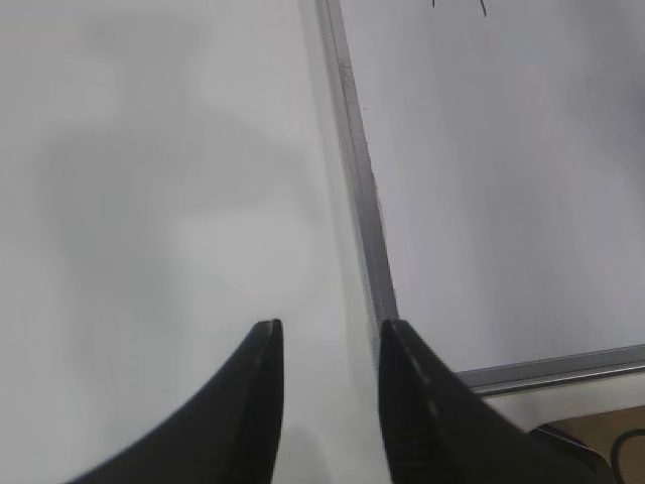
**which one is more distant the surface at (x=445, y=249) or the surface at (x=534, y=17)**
the surface at (x=534, y=17)

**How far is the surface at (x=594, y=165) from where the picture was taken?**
38 centimeters

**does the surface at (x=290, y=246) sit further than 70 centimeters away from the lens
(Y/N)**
N

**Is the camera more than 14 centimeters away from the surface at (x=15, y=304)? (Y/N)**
Y

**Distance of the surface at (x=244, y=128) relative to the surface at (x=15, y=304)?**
21 centimeters

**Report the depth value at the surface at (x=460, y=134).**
39 centimeters

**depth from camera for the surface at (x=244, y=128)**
39 centimeters

